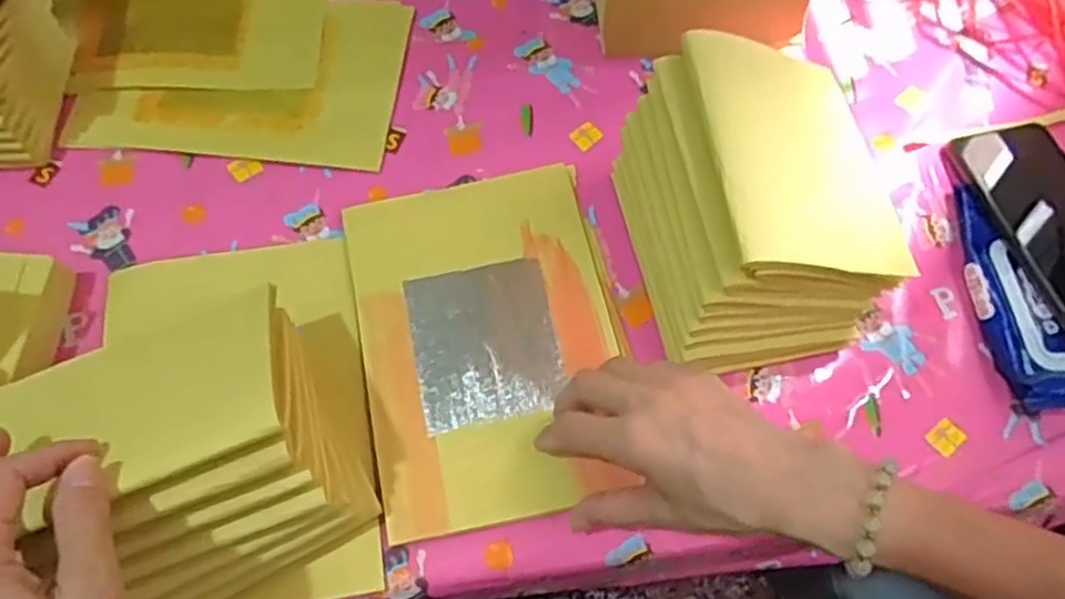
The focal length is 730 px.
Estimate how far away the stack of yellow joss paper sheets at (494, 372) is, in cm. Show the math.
Edges: (454, 186), (521, 519)
Actual size: about 22.1 cm
Size in the image = sqrt((521 - 454)^2 + (519 - 186)^2) = 340 px
Distance from the camera = focal length * actual size / size in the image = 730 * 22.1 / 340 = 47.5 cm
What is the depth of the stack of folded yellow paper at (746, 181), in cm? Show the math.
Edges: (694, 30), (802, 358)
Actual size: about 21.6 cm
Size in the image = sqrt((802 - 694)^2 + (358 - 30)^2) = 345 px
Distance from the camera = focal length * actual size / size in the image = 730 * 21.6 / 345 = 45.7 cm
